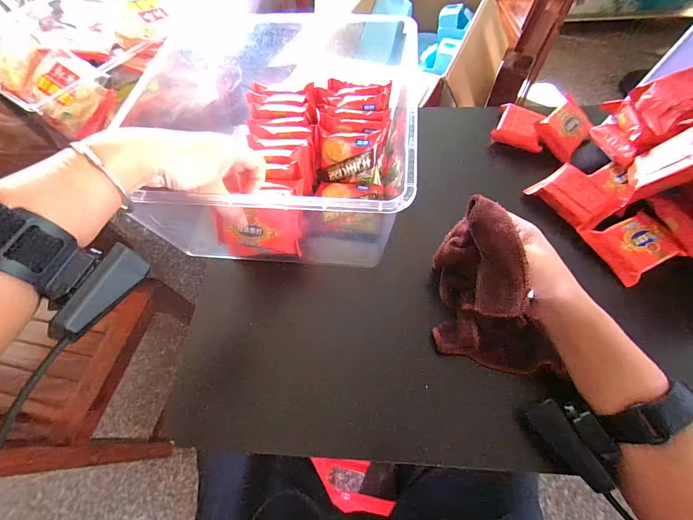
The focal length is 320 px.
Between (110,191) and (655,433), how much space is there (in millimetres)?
433

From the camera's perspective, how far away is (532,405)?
28.9 centimetres

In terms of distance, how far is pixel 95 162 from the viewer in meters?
0.21

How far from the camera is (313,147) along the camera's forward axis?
1.372ft

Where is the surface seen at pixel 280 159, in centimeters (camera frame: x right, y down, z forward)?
(-8.2, -12.4, 39.3)

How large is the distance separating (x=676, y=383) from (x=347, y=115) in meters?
0.42

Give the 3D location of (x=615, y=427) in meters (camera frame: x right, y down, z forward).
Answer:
(0.212, 0.132, 0.250)

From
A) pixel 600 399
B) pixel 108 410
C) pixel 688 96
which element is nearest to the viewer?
pixel 600 399

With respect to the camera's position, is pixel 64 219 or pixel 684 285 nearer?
pixel 64 219

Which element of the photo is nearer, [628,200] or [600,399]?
[600,399]

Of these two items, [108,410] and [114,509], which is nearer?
[108,410]

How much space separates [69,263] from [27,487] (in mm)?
1247

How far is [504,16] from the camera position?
1493mm

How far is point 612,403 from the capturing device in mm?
252

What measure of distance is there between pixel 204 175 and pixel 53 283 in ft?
0.43

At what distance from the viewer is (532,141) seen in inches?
18.29

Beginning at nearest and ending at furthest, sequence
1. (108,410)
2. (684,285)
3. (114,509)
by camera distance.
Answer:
(684,285), (108,410), (114,509)

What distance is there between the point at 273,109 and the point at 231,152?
0.612 ft

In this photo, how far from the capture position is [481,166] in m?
0.53

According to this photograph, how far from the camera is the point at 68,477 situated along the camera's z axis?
949 millimetres

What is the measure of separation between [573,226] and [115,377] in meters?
0.93

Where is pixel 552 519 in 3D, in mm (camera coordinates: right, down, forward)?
(559, 703, 863)

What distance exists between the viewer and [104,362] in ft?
2.34
